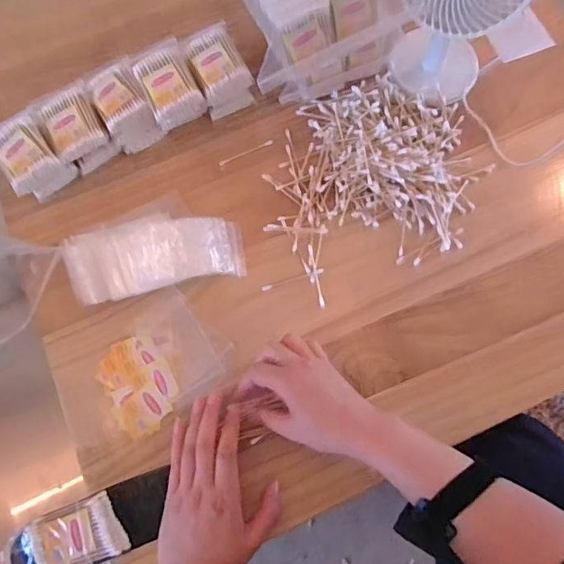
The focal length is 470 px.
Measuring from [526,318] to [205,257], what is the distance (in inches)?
14.39

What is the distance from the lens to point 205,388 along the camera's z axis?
502mm

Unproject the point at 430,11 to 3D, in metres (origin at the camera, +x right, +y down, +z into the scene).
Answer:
(0.158, -0.284, 0.494)

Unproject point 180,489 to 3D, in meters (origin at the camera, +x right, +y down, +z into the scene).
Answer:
(-0.095, 0.197, 0.444)

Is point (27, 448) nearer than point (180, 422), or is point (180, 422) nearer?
point (180, 422)

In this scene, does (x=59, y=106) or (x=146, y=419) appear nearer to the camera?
(x=146, y=419)

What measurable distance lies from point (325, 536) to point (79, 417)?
2.050ft

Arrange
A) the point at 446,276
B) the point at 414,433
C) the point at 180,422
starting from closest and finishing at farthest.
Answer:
the point at 414,433, the point at 180,422, the point at 446,276

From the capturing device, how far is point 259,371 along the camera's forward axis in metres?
0.457

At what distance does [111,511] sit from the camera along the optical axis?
0.468 m

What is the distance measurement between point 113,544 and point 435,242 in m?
0.456

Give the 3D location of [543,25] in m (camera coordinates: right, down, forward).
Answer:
(0.355, -0.345, 0.621)

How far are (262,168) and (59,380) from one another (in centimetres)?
32.7

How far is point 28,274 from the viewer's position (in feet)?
1.797

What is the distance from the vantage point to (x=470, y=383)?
19.12 inches

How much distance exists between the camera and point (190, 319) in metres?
0.518

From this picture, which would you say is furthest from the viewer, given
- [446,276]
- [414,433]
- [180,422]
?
[446,276]

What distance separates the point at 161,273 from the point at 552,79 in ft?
1.836

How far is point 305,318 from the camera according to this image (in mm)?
517

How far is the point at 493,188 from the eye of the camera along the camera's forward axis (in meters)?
0.559

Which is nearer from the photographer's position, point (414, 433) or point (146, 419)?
point (414, 433)

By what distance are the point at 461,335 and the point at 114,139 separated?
455 mm

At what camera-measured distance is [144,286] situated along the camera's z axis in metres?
0.503
